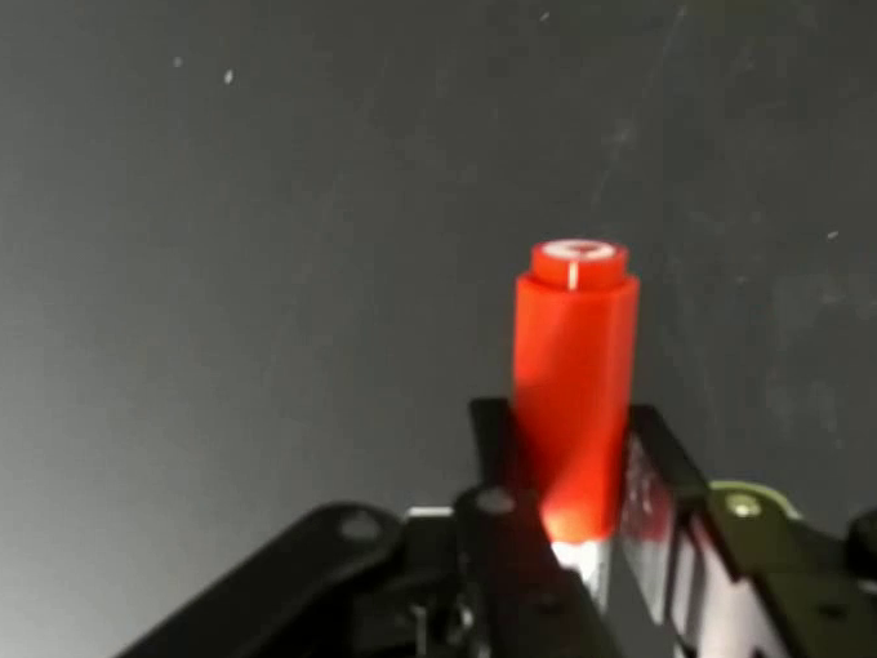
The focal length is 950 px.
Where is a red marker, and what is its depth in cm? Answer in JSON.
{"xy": [575, 289], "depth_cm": 14.8}
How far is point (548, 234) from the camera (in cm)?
26.2
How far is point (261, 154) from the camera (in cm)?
24.8
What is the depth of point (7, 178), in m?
0.240
